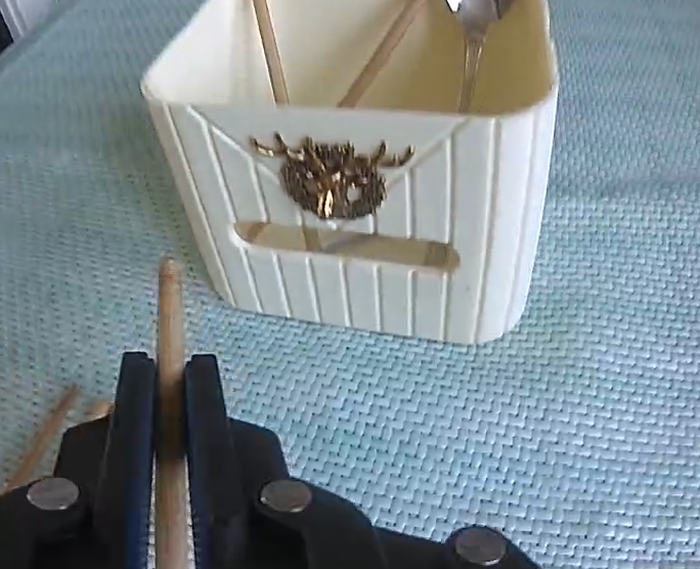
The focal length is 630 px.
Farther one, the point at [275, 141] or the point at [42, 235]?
The point at [42, 235]
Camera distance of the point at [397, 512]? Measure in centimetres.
24.2cm
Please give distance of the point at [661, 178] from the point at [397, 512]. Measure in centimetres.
24.5cm
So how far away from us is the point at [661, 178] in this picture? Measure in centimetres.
34.4cm
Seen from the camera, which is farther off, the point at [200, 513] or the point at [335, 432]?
The point at [335, 432]
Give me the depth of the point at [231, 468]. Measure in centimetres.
9.1cm
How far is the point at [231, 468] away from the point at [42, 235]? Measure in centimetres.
33.2cm
